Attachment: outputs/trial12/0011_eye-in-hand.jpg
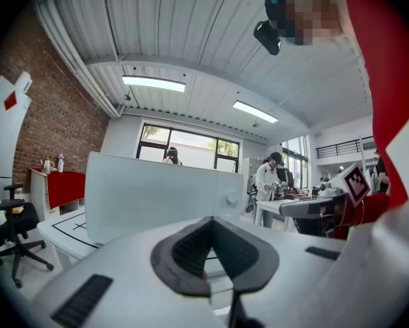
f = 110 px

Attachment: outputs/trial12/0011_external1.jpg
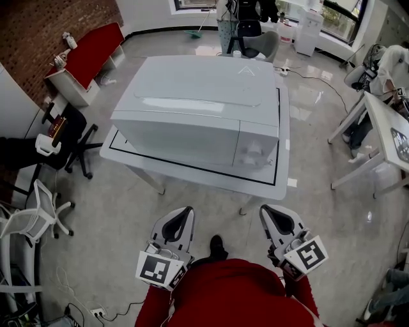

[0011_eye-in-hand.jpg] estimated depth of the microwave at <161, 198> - 0.25 m
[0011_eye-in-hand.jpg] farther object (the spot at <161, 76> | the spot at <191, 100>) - the spot at <191, 100>
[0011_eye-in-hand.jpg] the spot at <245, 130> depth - 3.65 m
